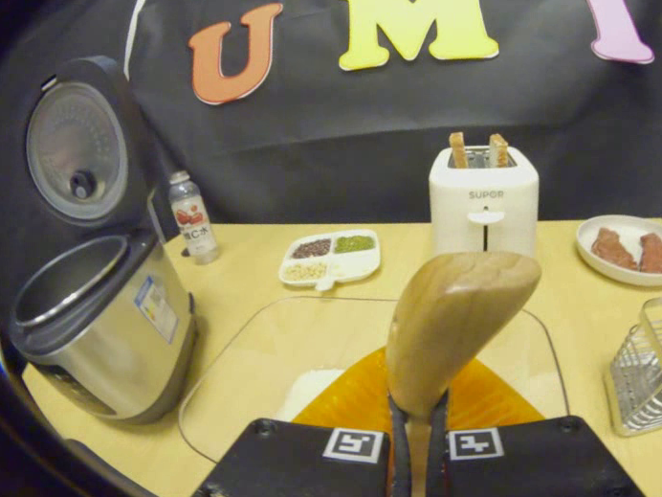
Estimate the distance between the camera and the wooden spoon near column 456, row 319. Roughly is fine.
6 cm
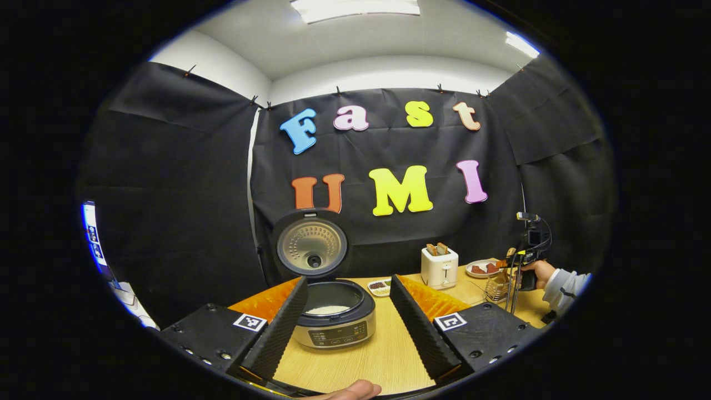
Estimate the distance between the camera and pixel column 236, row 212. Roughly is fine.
90 cm
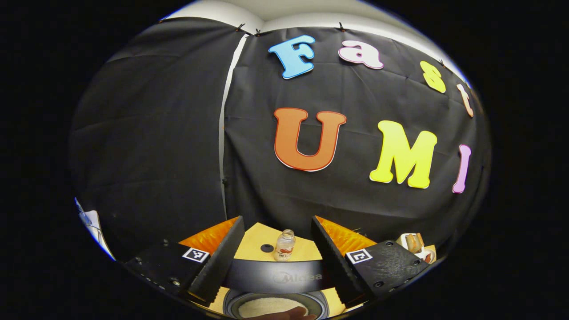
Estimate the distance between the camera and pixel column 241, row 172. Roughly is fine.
76 cm
